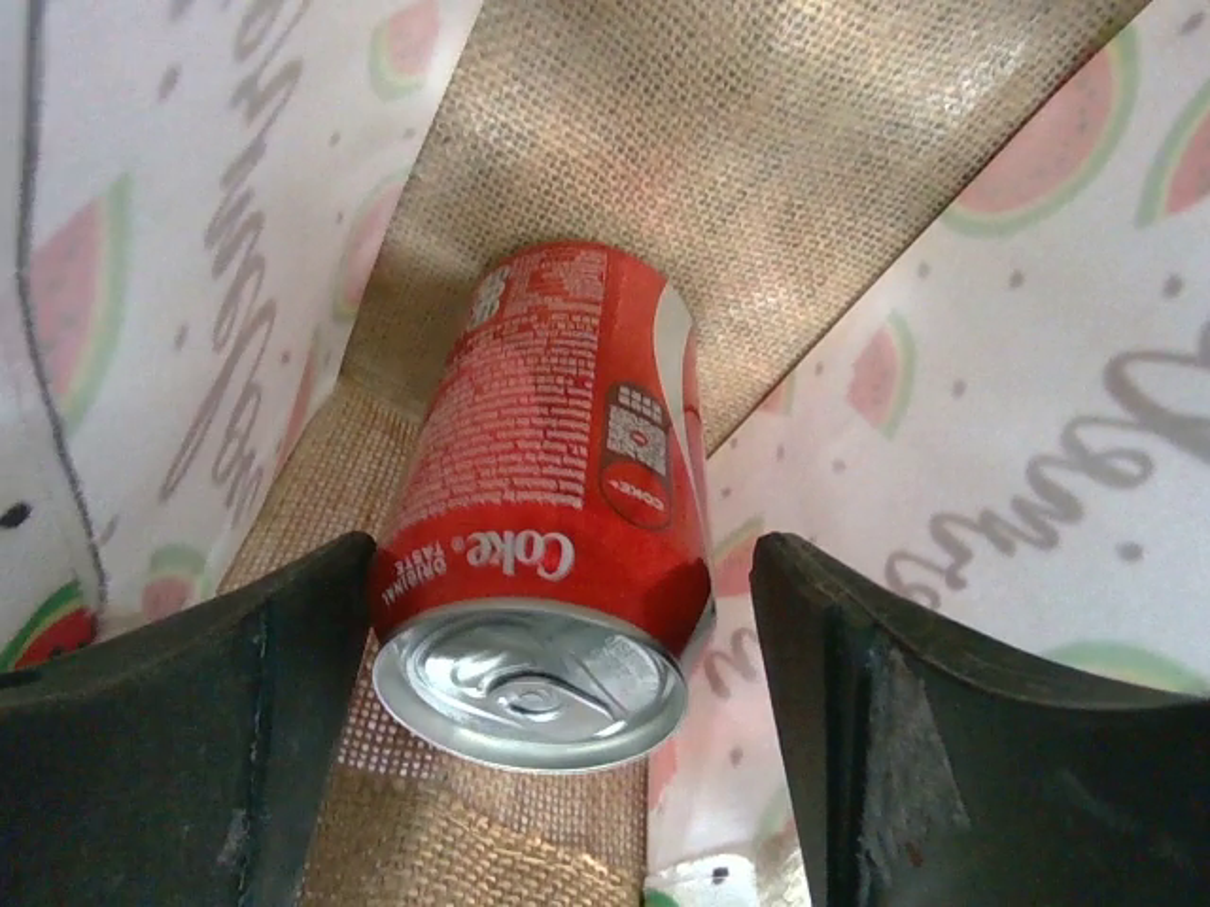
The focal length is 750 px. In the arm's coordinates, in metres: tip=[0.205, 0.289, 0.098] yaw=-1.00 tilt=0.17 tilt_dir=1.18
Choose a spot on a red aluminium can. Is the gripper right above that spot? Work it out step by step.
Red aluminium can: pixel (551, 475)
Spot straight below the gripper: (566, 544)
Offset right in the image ≈ -0.002 m
Offset up in the image ≈ 0.025 m
Image right, in the arm's axes = (cos(yaw), sin(yaw)) = (cos(-1.00), sin(-1.00)) = (0.540, -0.841)
Image up, in the arm's axes = (-sin(yaw), cos(yaw)) = (0.841, 0.540)
Move = offset right × image right + offset up × image up = -0.002 × (0.540, -0.841) + 0.025 × (0.841, 0.540) = (0.020, 0.015) m
Goal = tip + move = (0.205, 0.289) + (0.020, 0.015) = (0.225, 0.304) m
Distance to move = √(0.020² + 0.015²) = 0.025 m
Lined up (within 0.02 m)? 0.025 ≥ 0.02, so no
